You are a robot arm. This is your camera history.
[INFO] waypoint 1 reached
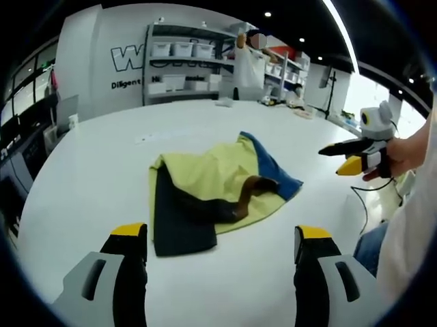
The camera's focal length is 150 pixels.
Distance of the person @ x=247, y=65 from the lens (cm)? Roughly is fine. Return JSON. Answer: {"estimate_cm": 127}
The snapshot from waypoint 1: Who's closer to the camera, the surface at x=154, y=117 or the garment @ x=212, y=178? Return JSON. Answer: {"estimate": "garment @ x=212, y=178"}
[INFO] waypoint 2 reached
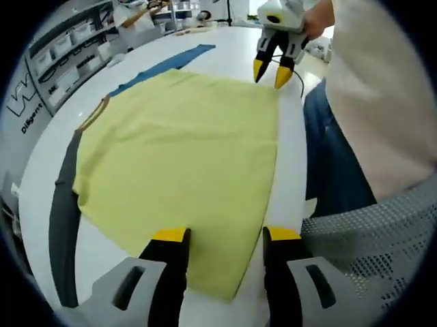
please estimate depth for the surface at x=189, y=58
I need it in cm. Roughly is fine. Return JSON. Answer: {"estimate_cm": 36}
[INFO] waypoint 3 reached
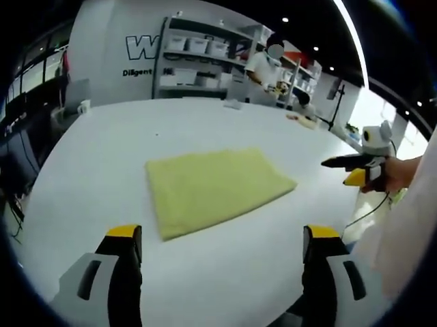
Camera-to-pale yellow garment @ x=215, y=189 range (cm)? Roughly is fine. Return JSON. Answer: {"estimate_cm": 32}
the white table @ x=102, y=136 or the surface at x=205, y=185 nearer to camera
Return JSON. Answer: {"estimate": "surface at x=205, y=185"}
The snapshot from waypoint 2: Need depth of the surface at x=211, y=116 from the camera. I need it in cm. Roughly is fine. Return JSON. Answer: {"estimate_cm": 20}
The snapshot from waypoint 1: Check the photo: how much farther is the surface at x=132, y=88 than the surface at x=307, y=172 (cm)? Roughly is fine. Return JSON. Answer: {"estimate_cm": 152}
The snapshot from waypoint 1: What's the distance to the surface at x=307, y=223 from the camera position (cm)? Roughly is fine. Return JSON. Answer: {"estimate_cm": 21}
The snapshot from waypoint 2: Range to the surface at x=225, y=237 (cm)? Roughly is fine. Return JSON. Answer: {"estimate_cm": 12}
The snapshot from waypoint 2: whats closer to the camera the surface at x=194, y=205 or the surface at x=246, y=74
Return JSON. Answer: {"estimate": "surface at x=194, y=205"}
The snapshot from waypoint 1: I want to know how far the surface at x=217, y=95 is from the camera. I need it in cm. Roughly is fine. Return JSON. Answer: {"estimate_cm": 252}
